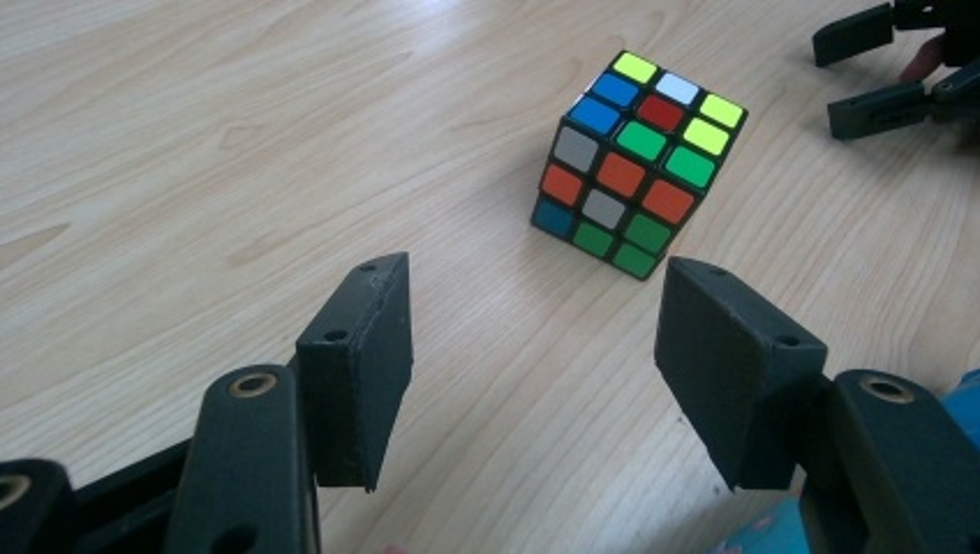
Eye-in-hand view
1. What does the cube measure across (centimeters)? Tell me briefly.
The physical width of the cube comes out to 5.4 centimetres.
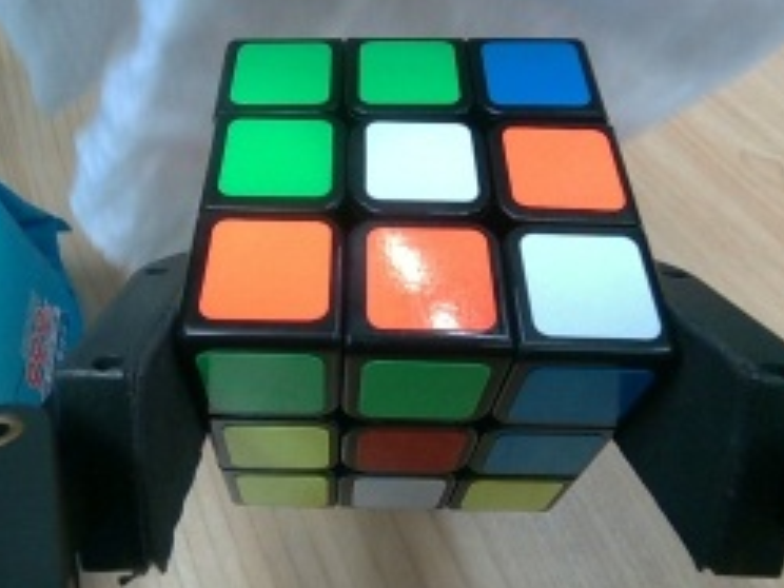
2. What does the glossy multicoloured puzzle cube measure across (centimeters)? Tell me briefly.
The physical width of the glossy multicoloured puzzle cube comes out to 4.8 centimetres.
